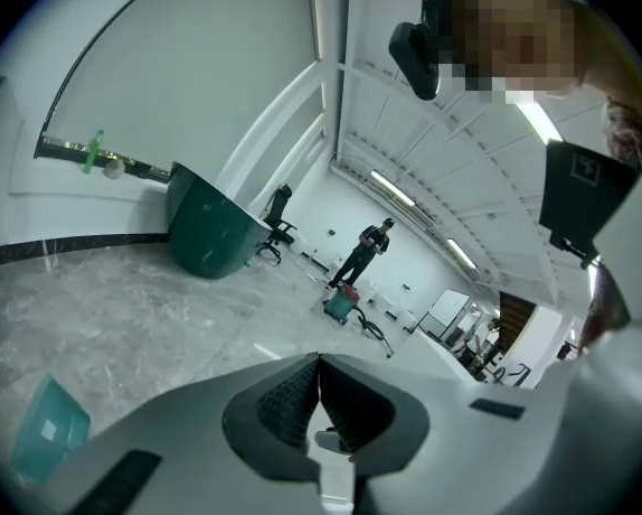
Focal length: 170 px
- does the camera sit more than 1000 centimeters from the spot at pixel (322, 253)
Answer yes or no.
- No.
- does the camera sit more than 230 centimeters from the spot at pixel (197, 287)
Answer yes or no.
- No.
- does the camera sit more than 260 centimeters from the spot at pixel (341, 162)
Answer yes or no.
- Yes.
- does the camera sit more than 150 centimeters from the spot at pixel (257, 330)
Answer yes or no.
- No.
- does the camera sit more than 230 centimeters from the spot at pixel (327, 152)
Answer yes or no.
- Yes.
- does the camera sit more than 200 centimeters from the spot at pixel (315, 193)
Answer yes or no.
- Yes.
